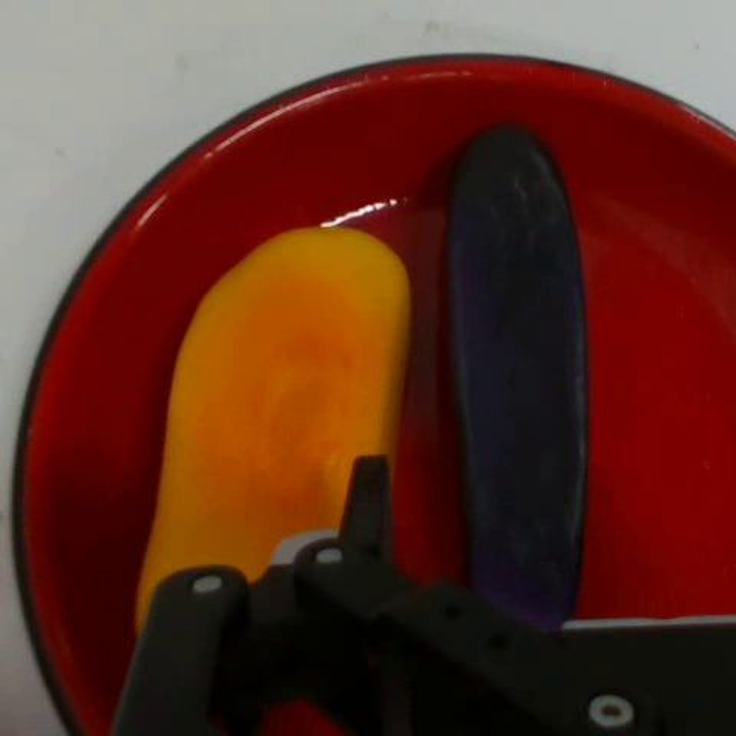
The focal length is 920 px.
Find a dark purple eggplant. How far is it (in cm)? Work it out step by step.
Position in the image: (514, 259)
Opposite edges: (454, 381), (586, 375)
Size in the image = √((586 − 454)² + (381 − 375)²) = 132 px
Actual size ≈ 3.4 cm
Depth = focal length × actual size ÷ size in the image = 920 × 3.4 ÷ 132 = 23.7 cm
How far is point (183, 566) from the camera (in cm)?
21.4
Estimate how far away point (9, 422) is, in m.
0.26
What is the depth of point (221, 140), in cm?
25.7
